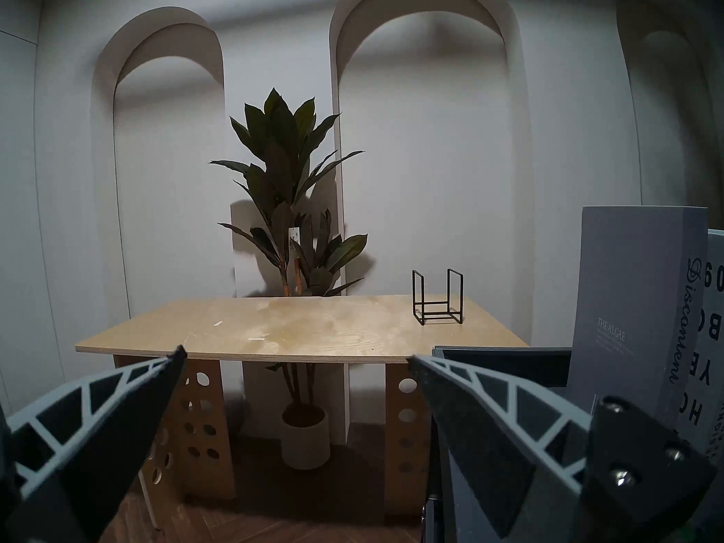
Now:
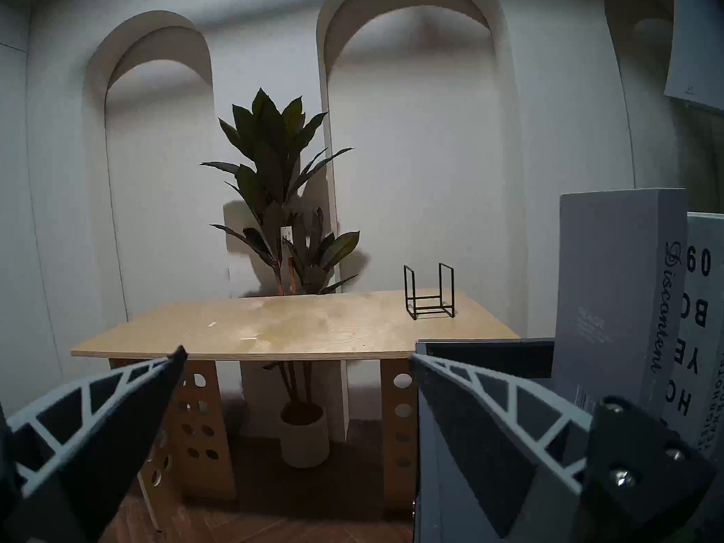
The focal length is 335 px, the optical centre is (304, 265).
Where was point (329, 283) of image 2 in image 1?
[334, 286]
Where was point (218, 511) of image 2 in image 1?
[218, 511]
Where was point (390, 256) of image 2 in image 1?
[396, 260]
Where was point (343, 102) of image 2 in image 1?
[354, 105]
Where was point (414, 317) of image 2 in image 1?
[422, 322]
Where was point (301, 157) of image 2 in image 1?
[310, 159]
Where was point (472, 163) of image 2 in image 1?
[481, 169]
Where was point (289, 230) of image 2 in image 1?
[296, 231]
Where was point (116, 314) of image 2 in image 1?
[119, 310]
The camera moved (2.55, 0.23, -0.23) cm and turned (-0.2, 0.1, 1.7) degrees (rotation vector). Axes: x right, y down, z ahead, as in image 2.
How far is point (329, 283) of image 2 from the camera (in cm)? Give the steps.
Match in image 1: (334, 286)
Lens distortion: small
With the camera's turn undone = (334, 286) rotated by (0.2, -0.1, -1.7) degrees = (334, 284)
Shift in x = 334 - 329 = 5 px, too small to triangulate
Depth by eye ≈ 146.4 cm
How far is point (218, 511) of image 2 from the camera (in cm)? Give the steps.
Match in image 1: (218, 511)
Lens distortion: too large to triangulate
Depth by eye ≈ 116.7 cm
